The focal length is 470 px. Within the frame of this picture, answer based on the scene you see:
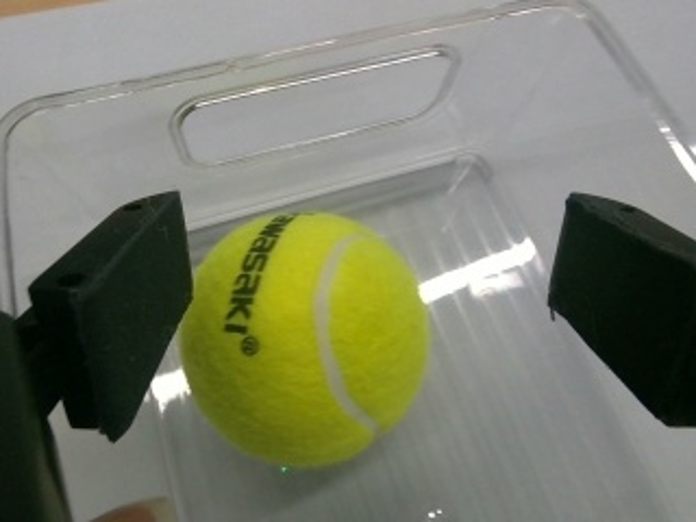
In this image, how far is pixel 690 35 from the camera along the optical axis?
0.808 feet

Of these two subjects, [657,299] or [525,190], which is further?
[525,190]

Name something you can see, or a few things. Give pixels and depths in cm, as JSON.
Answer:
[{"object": "tray", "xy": [316, 103], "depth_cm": 20.6}, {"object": "tennis ball", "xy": [305, 336], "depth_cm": 10.8}]

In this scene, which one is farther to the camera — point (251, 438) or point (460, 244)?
point (460, 244)

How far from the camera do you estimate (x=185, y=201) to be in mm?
182

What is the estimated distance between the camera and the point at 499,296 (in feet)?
0.586

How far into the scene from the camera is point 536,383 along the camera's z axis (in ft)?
0.547

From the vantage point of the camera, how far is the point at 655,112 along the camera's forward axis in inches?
8.79

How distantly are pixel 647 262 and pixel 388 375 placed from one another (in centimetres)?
6.1

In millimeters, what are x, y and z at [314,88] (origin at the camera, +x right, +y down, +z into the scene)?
(-15, -77, 208)

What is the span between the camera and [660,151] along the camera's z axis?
21.4 centimetres

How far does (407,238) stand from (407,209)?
0.013 metres

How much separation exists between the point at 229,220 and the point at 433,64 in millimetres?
122

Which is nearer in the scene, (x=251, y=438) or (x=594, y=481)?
(x=251, y=438)

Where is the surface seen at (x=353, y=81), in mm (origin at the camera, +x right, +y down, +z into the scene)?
(2, -81, 212)

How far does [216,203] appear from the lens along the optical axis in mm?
183

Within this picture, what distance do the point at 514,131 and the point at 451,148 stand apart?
0.103 ft

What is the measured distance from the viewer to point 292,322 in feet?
0.355
